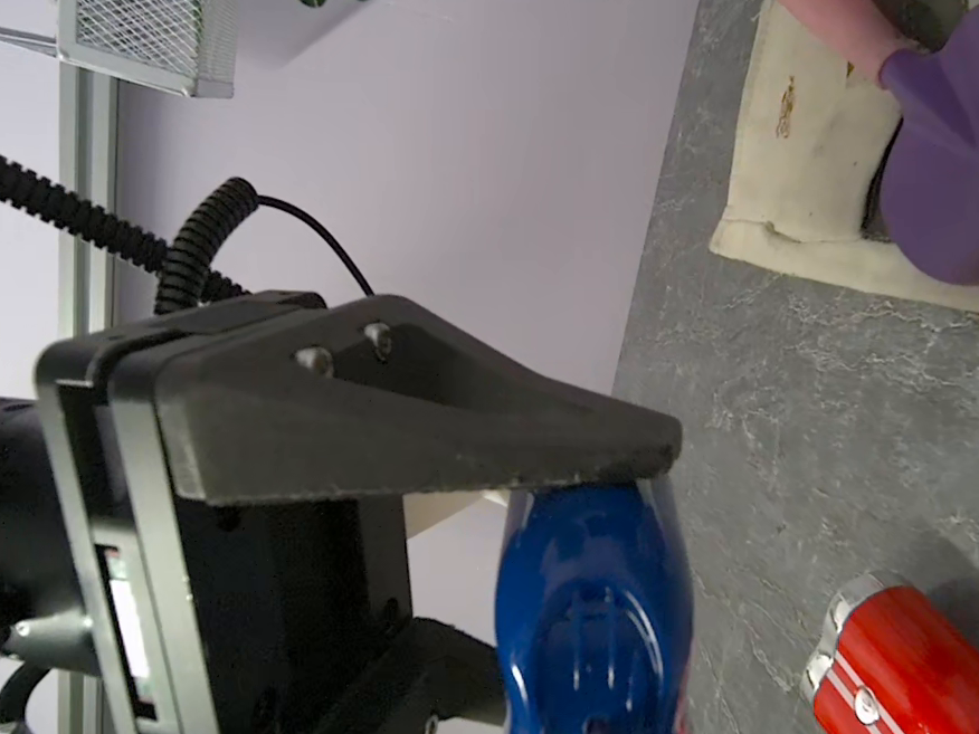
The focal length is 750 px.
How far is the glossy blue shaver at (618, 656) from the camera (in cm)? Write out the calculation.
Real size: about 3.0 cm
Opposite edges: (500, 665), (691, 651)
Apparent size = sqrt((691 - 500)^2 + (665 - 651)^2) = 192 px
Depth = focal length * real size / apparent size = 750 * 3.0 / 192 = 11.7 cm
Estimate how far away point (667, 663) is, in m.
0.116
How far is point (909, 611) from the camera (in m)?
0.234
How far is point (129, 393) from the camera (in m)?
0.118
